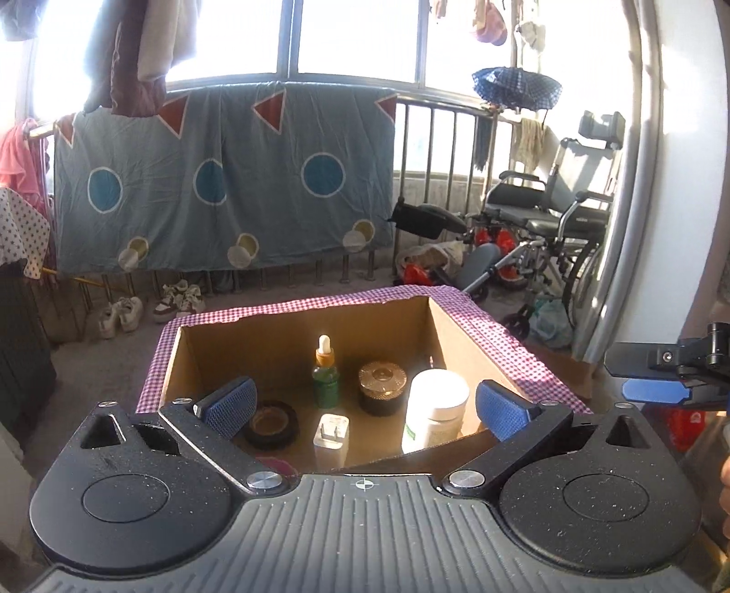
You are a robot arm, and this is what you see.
Does the point at [516, 346] appear closer to the camera than the white jar at [435, 408] in this picture? -> no
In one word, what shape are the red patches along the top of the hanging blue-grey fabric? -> Triangular
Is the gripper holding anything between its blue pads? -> No, nothing is gripped.
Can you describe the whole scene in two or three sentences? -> A gripper with two dark arms and blue pads faces an open box holding a few small items, including a green dropper bottle and a white tub. Behind it is a sunlit balcony-like space with large windows, metal railings and hanging laundry. A wheelchair stands on the right, and some shoes rest on the floor to the left.
